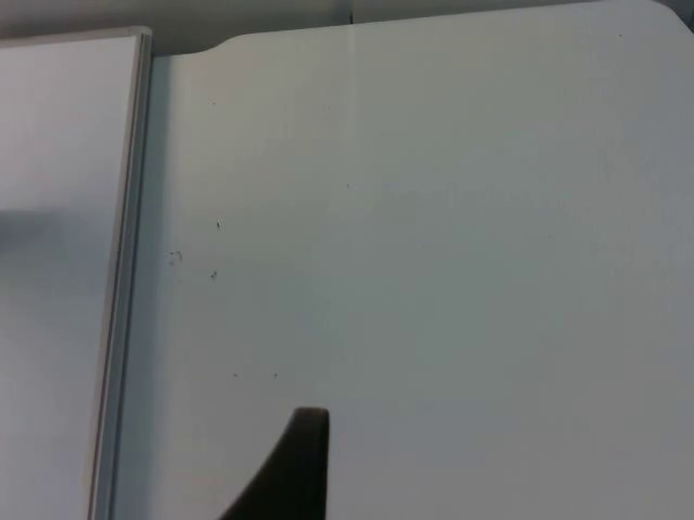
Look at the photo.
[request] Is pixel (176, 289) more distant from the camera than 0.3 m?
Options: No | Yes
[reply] Yes
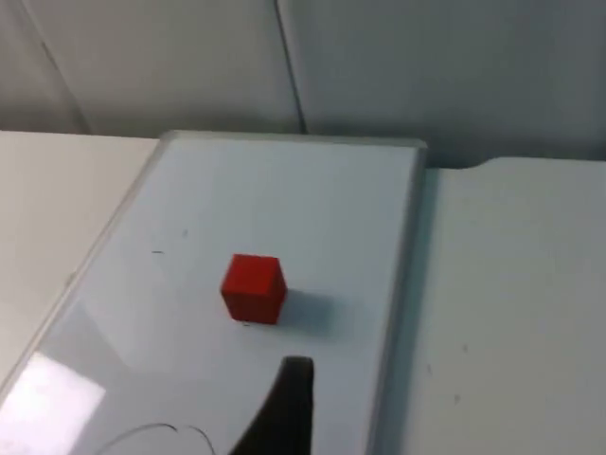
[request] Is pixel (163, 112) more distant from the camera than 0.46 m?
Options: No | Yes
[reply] Yes
